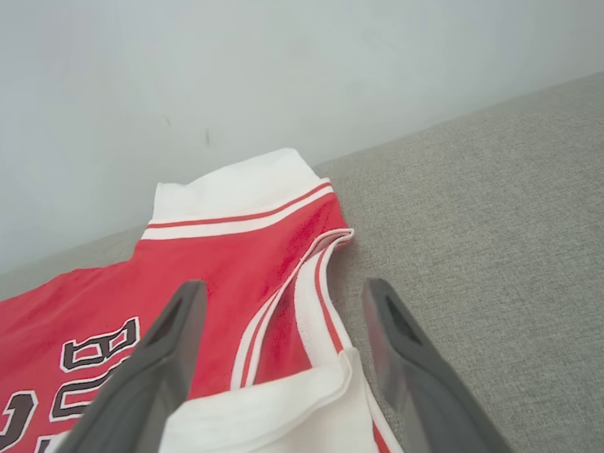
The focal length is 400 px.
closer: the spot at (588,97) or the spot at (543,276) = The spot at (543,276).
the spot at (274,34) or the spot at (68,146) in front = The spot at (274,34).
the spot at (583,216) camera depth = 19.5 cm.
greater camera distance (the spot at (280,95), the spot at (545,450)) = The spot at (280,95).
